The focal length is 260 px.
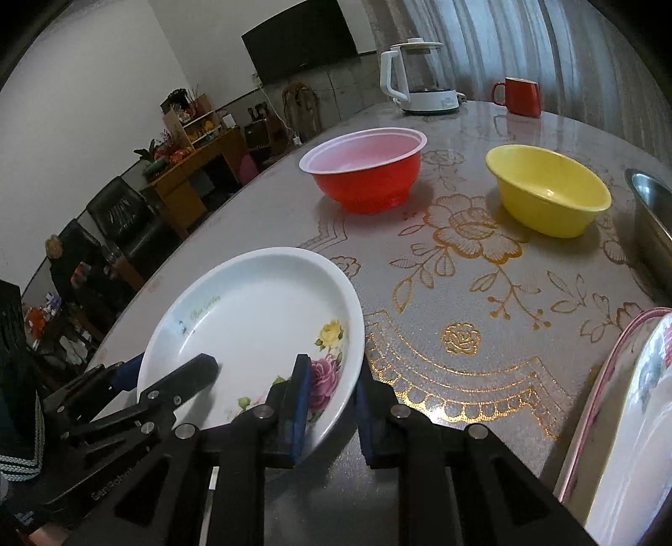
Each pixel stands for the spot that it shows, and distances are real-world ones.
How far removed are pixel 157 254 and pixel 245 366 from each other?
2.468 m

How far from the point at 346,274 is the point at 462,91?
176.9cm

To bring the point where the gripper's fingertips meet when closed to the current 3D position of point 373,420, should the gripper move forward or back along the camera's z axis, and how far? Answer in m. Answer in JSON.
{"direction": "back", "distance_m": 0.053}

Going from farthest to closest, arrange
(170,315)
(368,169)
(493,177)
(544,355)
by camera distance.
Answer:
(493,177) > (368,169) > (170,315) > (544,355)

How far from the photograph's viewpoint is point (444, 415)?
4.21 inches

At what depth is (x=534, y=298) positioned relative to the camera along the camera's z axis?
12.7cm

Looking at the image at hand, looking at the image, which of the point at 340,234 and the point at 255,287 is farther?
the point at 340,234

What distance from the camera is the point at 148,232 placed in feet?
6.210

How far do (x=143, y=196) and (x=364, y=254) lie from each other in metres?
2.820

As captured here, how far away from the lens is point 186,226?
2.233 metres

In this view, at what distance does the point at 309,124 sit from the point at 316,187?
2047 millimetres

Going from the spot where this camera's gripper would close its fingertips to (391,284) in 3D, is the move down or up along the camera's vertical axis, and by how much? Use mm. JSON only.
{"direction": "up", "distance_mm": 43}

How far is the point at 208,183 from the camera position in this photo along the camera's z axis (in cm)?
258.9

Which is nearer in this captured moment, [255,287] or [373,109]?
[255,287]

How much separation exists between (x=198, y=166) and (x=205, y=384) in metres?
2.696

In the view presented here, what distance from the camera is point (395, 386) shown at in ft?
0.411

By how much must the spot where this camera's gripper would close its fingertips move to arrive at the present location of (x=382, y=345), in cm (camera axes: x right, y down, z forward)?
(2.9, -0.7, 1.5)

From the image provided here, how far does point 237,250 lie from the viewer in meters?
0.262

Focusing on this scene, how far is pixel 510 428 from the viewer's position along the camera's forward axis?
89 mm

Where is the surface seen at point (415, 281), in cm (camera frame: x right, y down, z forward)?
(5.7, -0.8, 16.6)

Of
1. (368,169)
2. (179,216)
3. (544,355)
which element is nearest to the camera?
(544,355)

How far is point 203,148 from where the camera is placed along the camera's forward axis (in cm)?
209.0

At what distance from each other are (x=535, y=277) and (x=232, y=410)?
0.213 meters

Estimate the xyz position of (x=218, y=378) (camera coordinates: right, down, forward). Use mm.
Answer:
(-72, 55, 150)

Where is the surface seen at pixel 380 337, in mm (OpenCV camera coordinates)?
(30, 25, 147)

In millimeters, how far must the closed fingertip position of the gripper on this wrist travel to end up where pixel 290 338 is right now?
34

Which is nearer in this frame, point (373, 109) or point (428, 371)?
point (428, 371)
